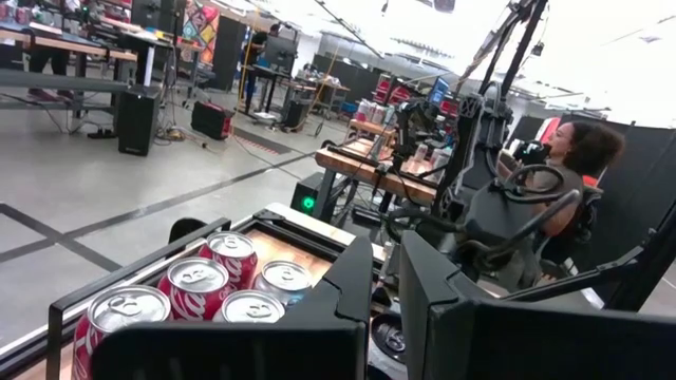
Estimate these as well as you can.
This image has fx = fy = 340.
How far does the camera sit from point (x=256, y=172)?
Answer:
Roughly 3.86 m.
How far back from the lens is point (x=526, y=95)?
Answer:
Estimated at 4.83 m.
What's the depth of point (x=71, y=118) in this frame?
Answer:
3.48 m.
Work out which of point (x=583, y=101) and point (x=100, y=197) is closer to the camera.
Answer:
Point (x=100, y=197) is nearer.
